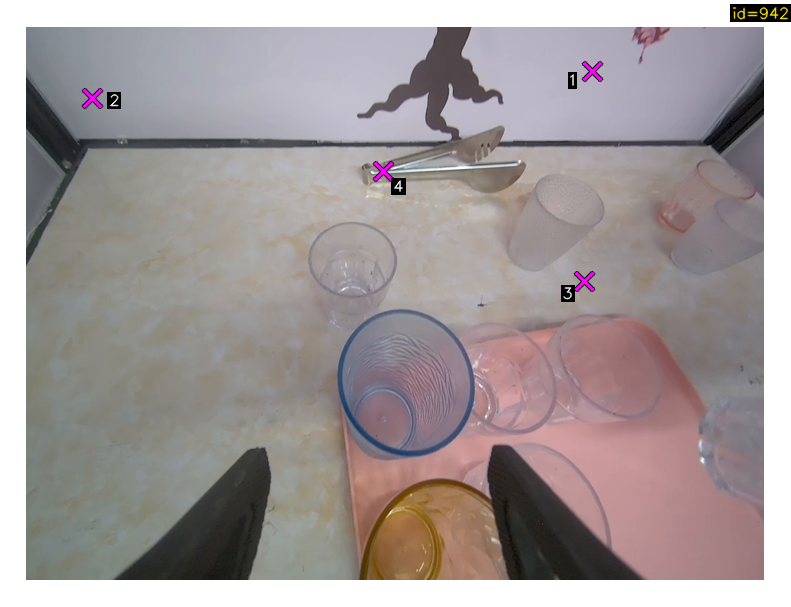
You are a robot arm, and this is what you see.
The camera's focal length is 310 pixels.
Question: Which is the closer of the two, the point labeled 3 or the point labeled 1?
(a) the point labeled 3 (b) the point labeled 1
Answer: a

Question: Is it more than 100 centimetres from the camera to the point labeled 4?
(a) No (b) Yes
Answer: a

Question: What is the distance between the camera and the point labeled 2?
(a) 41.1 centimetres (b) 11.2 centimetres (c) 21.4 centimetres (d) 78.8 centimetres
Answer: a

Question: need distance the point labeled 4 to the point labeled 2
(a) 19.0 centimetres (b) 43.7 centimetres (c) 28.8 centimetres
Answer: b

